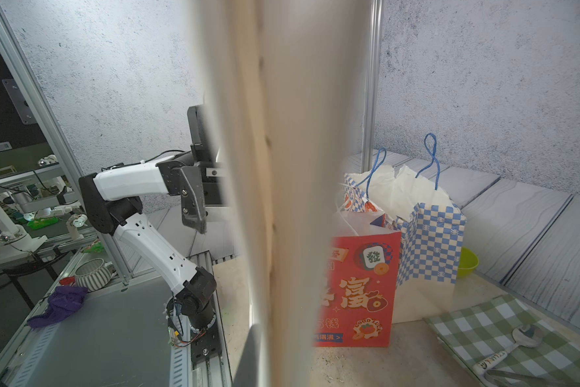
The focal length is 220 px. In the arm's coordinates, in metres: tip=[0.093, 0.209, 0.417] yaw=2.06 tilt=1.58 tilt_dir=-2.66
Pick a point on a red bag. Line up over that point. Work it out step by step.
Red bag: pixel (360, 286)
Spot straight below the gripper: below the picture
Offset right in the picture ≈ 0.147 m
Offset up in the picture ≈ 0.254 m
Picture right, in the arm's axes = (cos(yaw), sin(yaw)) = (cos(2.06), sin(2.06)) = (-0.470, 0.883)
Picture up, in the arm's axes = (-sin(yaw), cos(yaw)) = (-0.883, -0.470)
Move = offset right * picture right + offset up * picture up = 0.147 * (-0.470, 0.883) + 0.254 * (-0.883, -0.470) = (-0.293, 0.010) m
New position = tip + move = (0.093, 0.209) + (-0.293, 0.010) = (-0.200, 0.219) m
Length of the move = sqrt((-0.293)^2 + 0.010^2) = 0.293 m
Lined up before the move (within 0.02 m)? 0.293 >= 0.02, so no
